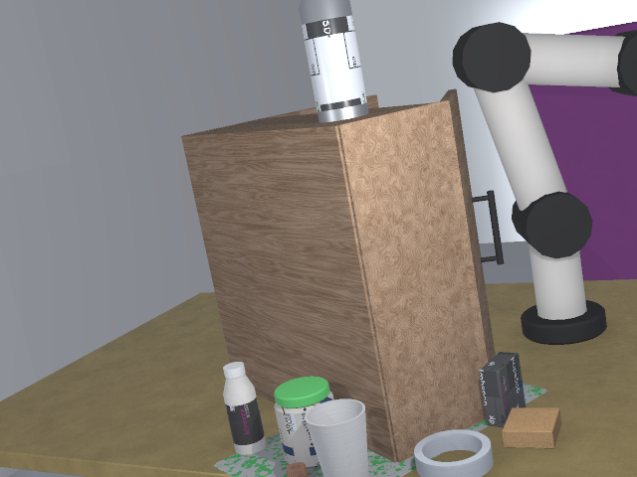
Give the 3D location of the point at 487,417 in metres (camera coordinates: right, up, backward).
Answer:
(0.231, -0.246, -1.144)

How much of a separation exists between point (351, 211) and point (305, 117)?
0.303 m

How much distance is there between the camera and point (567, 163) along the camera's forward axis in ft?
7.572

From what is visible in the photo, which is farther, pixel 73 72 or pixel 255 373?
pixel 73 72

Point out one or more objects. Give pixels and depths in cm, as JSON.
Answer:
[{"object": "bottle", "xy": [243, 410], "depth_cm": 118.1}]

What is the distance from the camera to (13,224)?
3.562 metres

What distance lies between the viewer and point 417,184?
3.512 ft

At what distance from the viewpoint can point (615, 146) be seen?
2.237 metres

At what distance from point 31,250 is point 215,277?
8.035 feet

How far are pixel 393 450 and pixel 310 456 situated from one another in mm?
112

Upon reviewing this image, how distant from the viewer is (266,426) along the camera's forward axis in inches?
50.34

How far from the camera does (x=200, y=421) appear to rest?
134.4 centimetres

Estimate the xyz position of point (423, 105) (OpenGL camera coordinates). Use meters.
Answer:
(0.134, 0.170, -1.066)

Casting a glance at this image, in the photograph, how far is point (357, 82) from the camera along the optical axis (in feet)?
3.561

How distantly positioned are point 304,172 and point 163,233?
3399 millimetres

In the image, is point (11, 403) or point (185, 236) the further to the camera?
point (185, 236)

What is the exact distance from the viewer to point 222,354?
165.7cm

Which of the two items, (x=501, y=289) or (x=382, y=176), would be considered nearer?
(x=382, y=176)
